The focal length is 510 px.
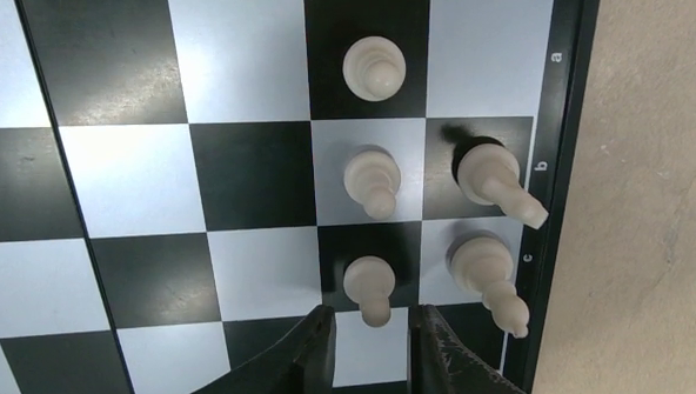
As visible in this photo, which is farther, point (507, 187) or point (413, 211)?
point (413, 211)

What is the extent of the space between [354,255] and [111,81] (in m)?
0.079

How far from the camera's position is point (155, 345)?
0.164 metres

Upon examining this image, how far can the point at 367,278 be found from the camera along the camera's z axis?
0.153 meters

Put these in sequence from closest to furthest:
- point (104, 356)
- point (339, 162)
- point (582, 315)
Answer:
point (339, 162) < point (104, 356) < point (582, 315)

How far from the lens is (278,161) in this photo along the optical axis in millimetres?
143

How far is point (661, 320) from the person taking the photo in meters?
0.196

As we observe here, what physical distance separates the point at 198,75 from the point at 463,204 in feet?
0.266

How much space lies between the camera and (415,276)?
6.31 inches

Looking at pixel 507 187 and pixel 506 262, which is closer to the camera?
pixel 507 187

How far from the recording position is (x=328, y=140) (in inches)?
5.58

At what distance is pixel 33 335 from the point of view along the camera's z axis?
16.0 centimetres

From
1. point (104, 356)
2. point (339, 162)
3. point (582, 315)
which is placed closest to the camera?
point (339, 162)

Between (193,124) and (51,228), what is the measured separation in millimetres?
50

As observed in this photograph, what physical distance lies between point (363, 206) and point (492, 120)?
0.144 ft

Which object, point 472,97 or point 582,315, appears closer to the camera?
point 472,97

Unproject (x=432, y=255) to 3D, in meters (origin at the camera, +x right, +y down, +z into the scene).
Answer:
(0.027, 0.019, 0.157)

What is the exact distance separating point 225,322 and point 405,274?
0.193ft

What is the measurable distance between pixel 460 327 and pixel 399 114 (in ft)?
0.255

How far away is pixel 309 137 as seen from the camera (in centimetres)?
14.1

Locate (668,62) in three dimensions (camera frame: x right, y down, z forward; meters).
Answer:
(0.103, -0.043, 0.154)

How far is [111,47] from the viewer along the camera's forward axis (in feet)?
0.427

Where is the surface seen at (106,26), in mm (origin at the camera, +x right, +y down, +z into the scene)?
(-56, -40, 129)
